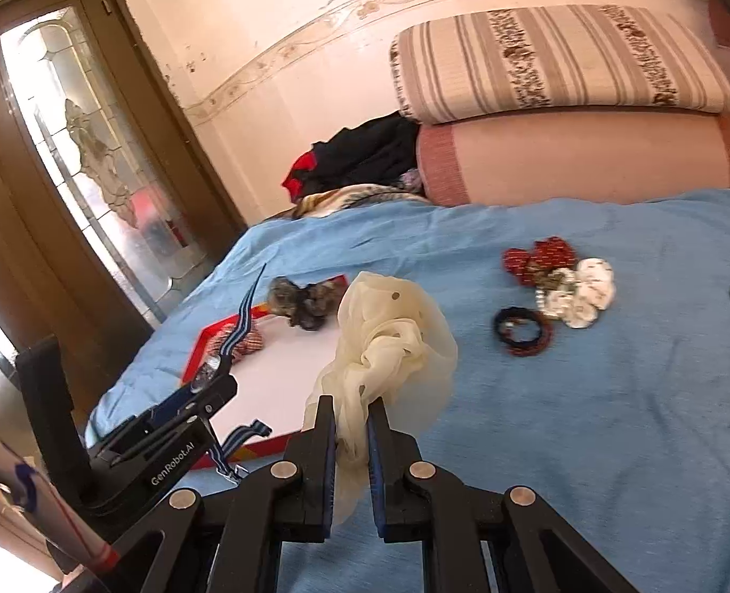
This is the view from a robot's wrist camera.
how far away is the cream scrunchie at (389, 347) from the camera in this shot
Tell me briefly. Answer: Close to 12.7cm.
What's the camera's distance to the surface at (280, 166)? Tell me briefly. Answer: 115.7cm.
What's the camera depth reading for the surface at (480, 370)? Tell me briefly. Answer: Close to 30.2cm.
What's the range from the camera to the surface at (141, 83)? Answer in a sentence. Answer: I'd say 84.7cm.
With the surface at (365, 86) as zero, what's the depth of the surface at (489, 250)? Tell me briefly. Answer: Something like -38.6cm.
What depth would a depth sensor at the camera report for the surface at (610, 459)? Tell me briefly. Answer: Close to 17.6cm.
